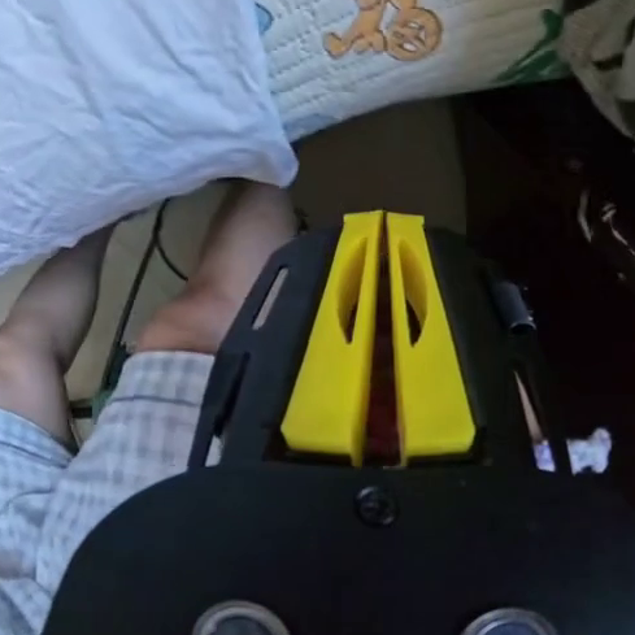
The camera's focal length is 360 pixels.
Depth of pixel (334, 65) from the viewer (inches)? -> About 7.7 in
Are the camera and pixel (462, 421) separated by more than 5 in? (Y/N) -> N
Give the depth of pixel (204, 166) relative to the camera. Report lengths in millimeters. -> About 261 mm
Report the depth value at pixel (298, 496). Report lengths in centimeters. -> About 5.6 cm
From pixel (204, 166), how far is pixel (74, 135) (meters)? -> About 0.103 m
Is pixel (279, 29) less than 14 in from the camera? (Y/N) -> Y
